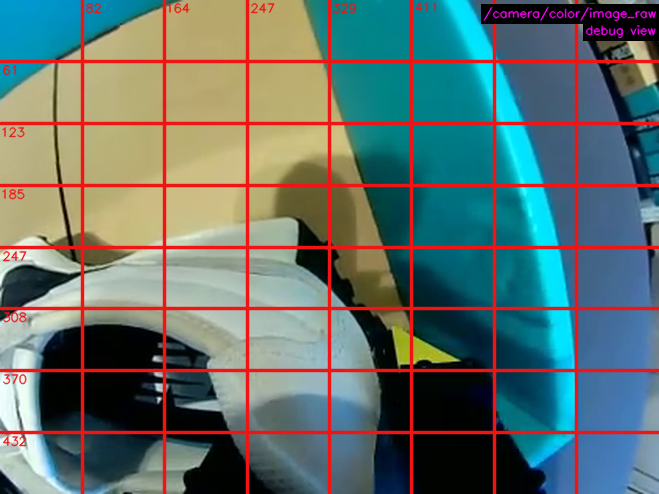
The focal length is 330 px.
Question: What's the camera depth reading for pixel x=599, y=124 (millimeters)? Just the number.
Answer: 237

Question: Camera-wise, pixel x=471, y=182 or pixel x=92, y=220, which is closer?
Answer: pixel x=471, y=182

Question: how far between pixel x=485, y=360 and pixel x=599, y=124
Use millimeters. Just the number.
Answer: 298

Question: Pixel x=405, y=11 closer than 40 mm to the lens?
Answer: no

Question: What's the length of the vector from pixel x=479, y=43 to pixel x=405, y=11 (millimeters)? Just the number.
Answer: 34

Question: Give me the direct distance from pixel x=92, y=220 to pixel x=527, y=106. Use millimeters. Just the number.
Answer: 348

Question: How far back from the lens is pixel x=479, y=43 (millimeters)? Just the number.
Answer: 68

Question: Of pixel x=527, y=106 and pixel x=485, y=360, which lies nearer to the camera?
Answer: pixel x=485, y=360

